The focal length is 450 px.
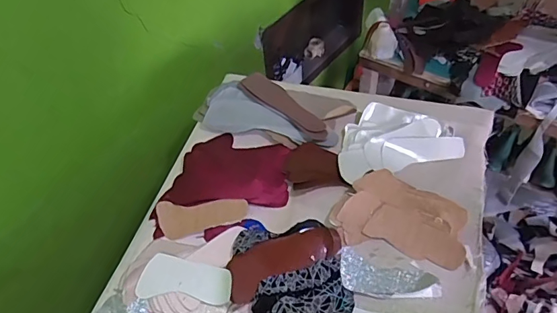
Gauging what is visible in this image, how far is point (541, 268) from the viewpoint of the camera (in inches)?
59.02

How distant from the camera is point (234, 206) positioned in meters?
0.830

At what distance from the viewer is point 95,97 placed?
105.5 cm

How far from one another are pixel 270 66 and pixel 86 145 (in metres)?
0.798

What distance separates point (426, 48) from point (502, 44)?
0.639ft

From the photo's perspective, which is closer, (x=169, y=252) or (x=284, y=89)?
(x=169, y=252)

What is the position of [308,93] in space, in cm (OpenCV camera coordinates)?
(6.8, -14.3, 101.4)

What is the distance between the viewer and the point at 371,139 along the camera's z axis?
2.910 feet

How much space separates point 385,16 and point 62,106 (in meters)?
0.876

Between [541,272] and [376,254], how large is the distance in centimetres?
103.1

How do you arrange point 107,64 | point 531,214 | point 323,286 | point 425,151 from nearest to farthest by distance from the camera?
1. point 323,286
2. point 425,151
3. point 107,64
4. point 531,214

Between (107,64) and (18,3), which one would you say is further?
(107,64)

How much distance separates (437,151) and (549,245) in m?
0.936

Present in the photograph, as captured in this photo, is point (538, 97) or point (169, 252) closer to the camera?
point (169, 252)

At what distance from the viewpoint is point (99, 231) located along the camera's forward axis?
1310mm

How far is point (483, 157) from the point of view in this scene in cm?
91.2

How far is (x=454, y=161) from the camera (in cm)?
89.2

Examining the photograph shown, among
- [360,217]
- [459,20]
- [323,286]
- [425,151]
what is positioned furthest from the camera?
[459,20]

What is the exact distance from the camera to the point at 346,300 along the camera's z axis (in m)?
0.717

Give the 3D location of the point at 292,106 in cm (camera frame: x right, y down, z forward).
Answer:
(3.0, -11.1, 98.2)

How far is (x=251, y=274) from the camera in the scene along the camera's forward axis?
73.3 centimetres

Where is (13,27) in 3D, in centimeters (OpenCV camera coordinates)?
(-51.2, -25.0, 87.2)

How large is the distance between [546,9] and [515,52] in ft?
0.737
